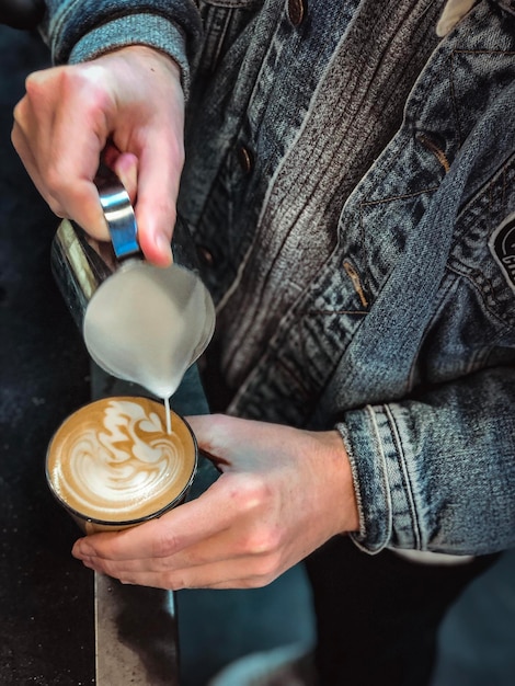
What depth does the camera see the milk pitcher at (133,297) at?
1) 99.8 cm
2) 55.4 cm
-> 2) 55.4 cm
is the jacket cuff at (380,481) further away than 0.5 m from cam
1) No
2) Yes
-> 2) Yes
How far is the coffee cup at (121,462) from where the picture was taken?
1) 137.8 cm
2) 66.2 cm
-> 2) 66.2 cm
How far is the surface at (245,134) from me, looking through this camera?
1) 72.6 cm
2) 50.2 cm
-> 1) 72.6 cm
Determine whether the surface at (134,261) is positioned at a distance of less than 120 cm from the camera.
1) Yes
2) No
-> 1) Yes
